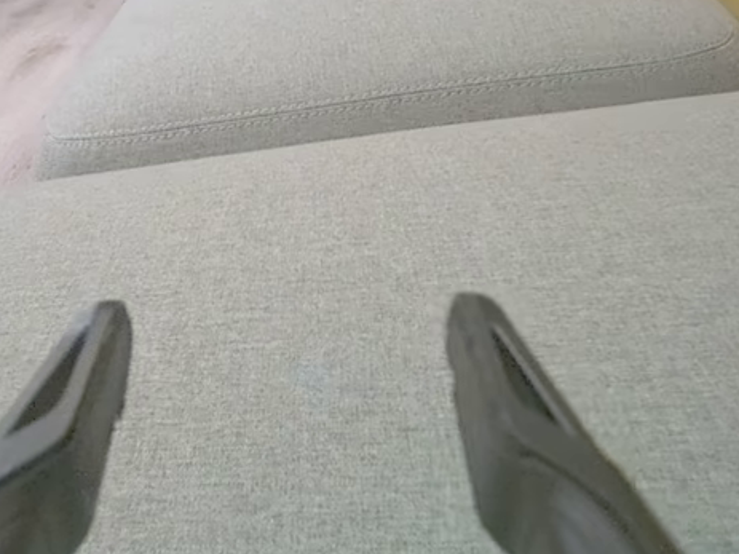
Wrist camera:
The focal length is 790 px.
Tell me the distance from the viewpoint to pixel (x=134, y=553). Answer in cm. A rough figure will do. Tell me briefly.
Roughly 19 centimeters from the viewpoint.
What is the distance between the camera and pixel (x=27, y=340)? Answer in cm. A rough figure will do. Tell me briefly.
I'd say 27 centimeters.
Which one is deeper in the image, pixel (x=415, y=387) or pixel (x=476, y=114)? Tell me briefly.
That's pixel (x=476, y=114).
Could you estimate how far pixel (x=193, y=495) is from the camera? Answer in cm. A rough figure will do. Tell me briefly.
Pixel (x=193, y=495) sits about 21 centimeters away.
